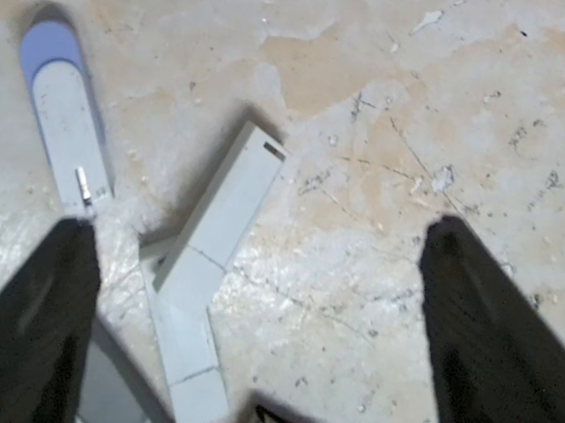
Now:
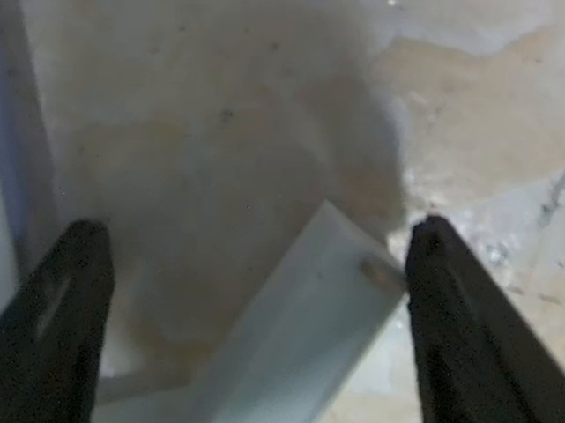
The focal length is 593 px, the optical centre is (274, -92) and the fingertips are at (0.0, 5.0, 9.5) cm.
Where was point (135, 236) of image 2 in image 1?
[153, 153]
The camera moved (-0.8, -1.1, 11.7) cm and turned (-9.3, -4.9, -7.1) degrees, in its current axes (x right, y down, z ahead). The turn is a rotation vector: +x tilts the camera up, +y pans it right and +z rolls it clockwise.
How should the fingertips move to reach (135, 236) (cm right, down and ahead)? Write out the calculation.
Match in image 1: (153, 153)
Lens distortion: small
Without the rotation = (153, 153) rotated by (9.3, 4.9, 7.1) degrees = (188, 32)
Disparity in y = 32 - 236 = -204 px
Pixels from centre = 32 - (-92) = 124 px
Depth = (focal length * move down - pixels from centre * move ahead) / disparity = (593 * (-1.1) - 124 * 11.7) / (-204) = (-652.3 - 1450.8) / (-204) = -2103.1 / (-204) = 10.3 cm
Right of the camera ~ -2.4 cm
Down from the camera ~ 5.3 cm
From the fingertips = (right, down, depth) - fingertips = (-2.4, 5.3, 10.3) - (0.0, 5.0, 9.5) = (-2.4, 0.3, 0.8) cm
If I closed now, would that point be between the fingertips? maybe
